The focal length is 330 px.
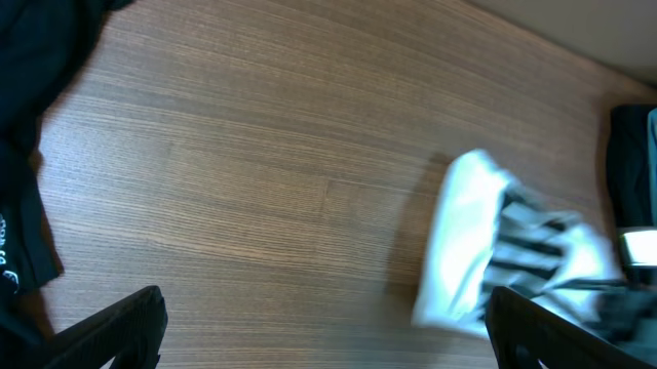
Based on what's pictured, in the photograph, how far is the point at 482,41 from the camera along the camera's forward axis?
0.456 metres

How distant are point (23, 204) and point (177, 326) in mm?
167

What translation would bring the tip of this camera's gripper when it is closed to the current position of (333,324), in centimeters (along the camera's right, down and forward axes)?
(0.5, 11.8, 26.8)

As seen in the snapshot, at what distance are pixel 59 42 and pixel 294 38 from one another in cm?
21.5

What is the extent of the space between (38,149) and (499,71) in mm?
537

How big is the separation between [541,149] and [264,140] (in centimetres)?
39.6

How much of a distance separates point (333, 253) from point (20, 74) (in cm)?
32.2

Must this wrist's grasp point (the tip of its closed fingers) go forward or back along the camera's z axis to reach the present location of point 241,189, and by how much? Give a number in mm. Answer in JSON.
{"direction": "forward", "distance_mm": 247}

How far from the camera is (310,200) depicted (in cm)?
36.4

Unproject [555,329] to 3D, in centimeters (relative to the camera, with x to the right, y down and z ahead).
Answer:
(4.7, 3.0, 6.8)

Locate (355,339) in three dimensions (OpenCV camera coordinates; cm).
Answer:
(3.0, 17.2, 37.0)

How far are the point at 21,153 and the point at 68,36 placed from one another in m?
0.107

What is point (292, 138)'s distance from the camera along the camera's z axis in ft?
1.187

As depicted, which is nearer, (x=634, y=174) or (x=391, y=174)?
(x=391, y=174)

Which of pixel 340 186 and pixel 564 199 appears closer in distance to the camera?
pixel 340 186

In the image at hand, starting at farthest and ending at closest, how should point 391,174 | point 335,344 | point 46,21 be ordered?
point 391,174 → point 335,344 → point 46,21

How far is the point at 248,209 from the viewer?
34.3cm

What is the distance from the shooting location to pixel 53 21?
278 millimetres

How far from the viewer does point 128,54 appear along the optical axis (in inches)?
12.47

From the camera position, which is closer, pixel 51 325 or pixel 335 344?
pixel 51 325

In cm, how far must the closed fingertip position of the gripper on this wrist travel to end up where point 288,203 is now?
26.5

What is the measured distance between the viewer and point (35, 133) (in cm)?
28.8

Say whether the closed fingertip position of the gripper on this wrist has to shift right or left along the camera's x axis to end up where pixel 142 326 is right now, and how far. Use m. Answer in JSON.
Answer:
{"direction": "left", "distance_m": 0.046}

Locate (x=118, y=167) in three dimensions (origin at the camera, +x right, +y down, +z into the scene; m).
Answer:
(-0.196, -0.016, 0.308)

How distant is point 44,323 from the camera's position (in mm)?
282

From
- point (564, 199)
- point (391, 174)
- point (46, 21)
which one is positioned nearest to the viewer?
point (46, 21)

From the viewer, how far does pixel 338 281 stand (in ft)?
1.207
